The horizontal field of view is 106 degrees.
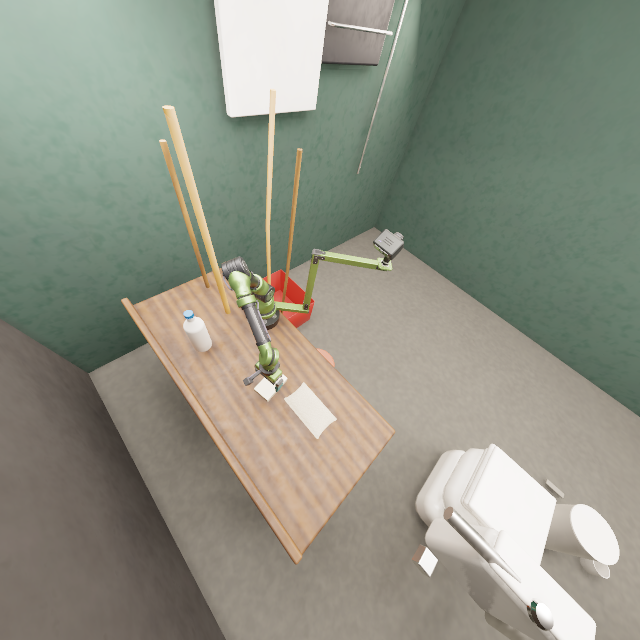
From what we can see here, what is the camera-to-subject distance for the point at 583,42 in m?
1.555

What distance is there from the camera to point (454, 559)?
102.4 cm

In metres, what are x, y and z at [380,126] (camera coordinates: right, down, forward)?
(0.527, -1.687, 2.092)

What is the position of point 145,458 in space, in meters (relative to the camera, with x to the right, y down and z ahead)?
(-1.088, 0.864, 1.496)

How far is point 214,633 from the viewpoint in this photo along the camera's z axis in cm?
110.6

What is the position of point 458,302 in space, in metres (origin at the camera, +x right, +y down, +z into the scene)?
(1.618, -0.204, 2.804)

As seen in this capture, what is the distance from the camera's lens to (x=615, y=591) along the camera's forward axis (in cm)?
152.3

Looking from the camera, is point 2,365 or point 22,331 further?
point 22,331

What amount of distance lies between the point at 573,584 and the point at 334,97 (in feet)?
11.411

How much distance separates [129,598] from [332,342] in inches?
68.80

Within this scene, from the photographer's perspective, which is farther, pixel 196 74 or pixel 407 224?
pixel 407 224

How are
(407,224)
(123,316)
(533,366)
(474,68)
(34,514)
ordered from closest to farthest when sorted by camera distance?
1. (34,514)
2. (123,316)
3. (474,68)
4. (533,366)
5. (407,224)

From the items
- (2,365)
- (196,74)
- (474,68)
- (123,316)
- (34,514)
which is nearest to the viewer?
(34,514)

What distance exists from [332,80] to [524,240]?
214.7 centimetres

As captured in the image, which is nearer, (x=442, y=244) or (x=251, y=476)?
(x=251, y=476)

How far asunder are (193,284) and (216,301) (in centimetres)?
17.8

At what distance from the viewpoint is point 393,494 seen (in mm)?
1614

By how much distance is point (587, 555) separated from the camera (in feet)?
4.410

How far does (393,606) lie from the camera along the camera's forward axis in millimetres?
1318

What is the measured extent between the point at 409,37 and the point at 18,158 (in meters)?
2.365

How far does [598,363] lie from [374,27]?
3343mm

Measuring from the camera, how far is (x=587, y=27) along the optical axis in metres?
1.519

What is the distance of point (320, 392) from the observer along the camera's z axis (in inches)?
43.89
